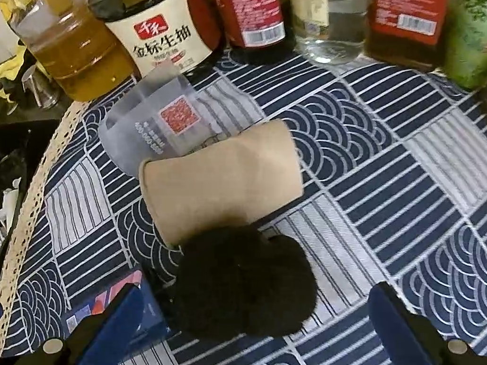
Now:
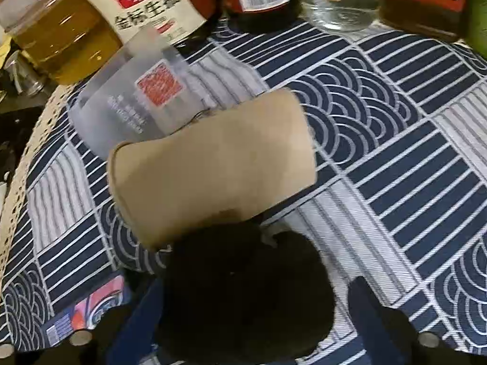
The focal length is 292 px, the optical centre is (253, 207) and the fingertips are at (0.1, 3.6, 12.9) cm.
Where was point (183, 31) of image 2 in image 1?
[192, 61]
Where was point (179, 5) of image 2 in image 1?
[190, 39]
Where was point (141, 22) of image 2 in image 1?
[157, 52]
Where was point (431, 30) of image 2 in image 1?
[410, 61]
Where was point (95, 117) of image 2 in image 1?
[122, 138]
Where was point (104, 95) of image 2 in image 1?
[131, 121]
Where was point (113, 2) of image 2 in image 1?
[133, 33]
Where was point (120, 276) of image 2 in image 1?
[139, 271]
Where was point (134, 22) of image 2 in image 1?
[150, 52]
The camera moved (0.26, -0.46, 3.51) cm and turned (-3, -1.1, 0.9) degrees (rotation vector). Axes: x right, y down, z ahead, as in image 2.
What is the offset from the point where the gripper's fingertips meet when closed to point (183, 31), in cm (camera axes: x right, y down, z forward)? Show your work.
In image 1: (192, 61)
Lens distortion: too large to triangulate
Depth by eye ≈ 19.4 cm
Right of the camera ≈ -5.5 cm
Down from the camera ≈ -13.8 cm
Offset = (right, down, depth) - fingertips = (-5.5, -13.8, 19.4) - (0.1, 3.6, 12.9) = (-5.6, -17.4, 6.5) cm
Is that point where the fingertips would close? no
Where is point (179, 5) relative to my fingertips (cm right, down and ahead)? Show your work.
In image 1: (190, 39)
Lens distortion: too large to triangulate
Depth by eye ≈ 17.2 cm
Right of the camera ≈ -5.4 cm
Down from the camera ≈ -14.8 cm
Offset = (right, down, depth) - fingertips = (-5.4, -14.8, 17.2) - (0.1, 3.6, 12.9) = (-5.5, -18.4, 4.3) cm
Is that point where the fingertips would close? no
